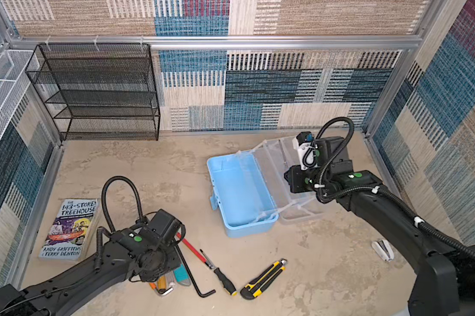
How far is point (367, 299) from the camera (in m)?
0.849
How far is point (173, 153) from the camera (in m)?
1.179
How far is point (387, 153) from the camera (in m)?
1.173
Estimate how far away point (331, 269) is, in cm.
90.0
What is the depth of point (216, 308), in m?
0.841
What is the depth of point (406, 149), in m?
1.063
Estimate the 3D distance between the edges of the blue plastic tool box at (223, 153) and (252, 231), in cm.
28.2
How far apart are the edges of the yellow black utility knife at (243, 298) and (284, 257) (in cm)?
16.4
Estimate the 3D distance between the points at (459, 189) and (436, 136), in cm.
16.5
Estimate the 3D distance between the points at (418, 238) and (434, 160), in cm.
57.1
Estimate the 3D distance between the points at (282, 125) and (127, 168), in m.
0.611
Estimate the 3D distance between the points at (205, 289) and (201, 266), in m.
0.063
